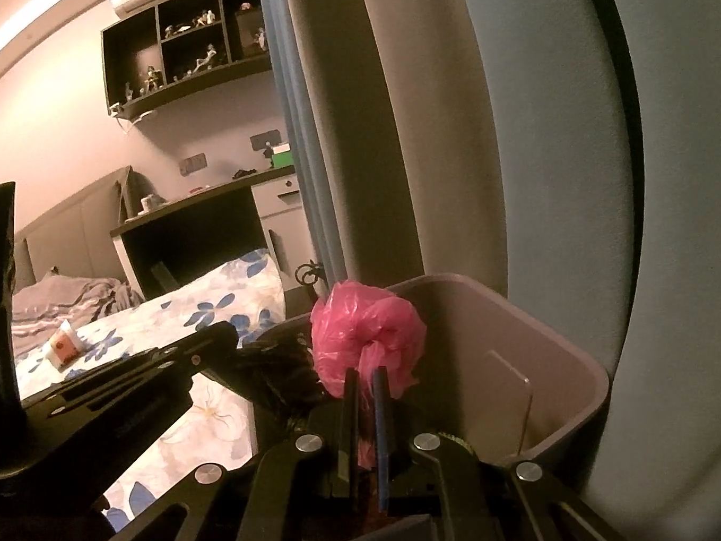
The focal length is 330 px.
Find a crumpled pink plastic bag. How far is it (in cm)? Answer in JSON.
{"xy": [366, 337], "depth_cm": 15.0}
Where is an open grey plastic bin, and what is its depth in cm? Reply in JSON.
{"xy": [553, 377], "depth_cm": 22.8}
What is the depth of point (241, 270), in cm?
59.2
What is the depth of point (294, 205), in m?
1.382
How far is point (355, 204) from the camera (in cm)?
39.4
